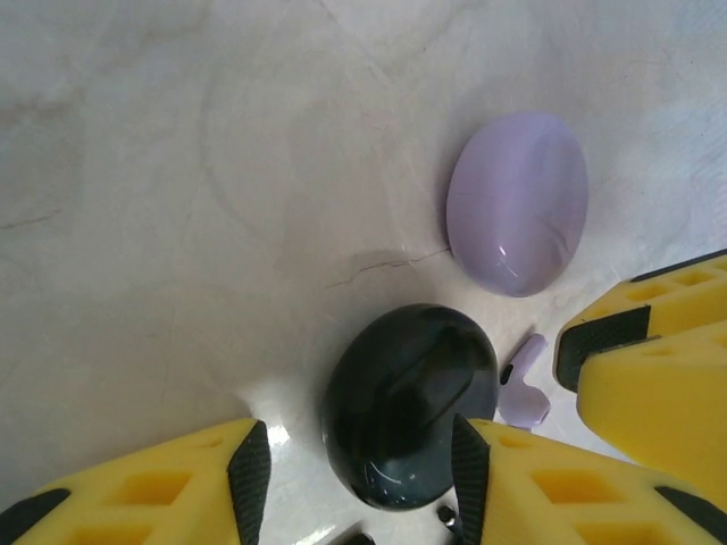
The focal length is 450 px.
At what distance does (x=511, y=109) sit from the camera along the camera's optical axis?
130 millimetres

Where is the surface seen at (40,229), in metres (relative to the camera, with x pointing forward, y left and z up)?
(0.064, 0.046, 0.006)

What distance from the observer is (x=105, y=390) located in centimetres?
7.3

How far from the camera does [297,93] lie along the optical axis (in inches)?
3.38

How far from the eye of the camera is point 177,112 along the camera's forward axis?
7.3 cm

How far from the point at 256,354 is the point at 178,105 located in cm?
4.8

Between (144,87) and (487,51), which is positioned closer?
(144,87)

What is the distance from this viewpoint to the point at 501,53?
0.122 meters

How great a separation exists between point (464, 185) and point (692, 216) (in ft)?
0.750

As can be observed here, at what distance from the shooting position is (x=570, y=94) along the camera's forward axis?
14.9 centimetres

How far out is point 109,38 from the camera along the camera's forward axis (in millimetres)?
65

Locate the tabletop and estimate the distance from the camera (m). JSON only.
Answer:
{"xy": [170, 170], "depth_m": 0.074}

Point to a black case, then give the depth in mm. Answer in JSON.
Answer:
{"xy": [409, 403], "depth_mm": 94}

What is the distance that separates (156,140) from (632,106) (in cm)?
18.8

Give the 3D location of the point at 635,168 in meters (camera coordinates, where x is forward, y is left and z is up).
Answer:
(0.194, -0.122, 0.046)

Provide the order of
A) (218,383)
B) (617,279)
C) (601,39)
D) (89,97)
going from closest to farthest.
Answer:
(89,97) → (218,383) → (601,39) → (617,279)

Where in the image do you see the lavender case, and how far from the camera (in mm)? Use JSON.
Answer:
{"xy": [517, 204], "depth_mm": 105}

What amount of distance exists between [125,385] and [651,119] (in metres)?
0.227

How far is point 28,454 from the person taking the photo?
6.8 cm

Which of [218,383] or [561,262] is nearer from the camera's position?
[218,383]
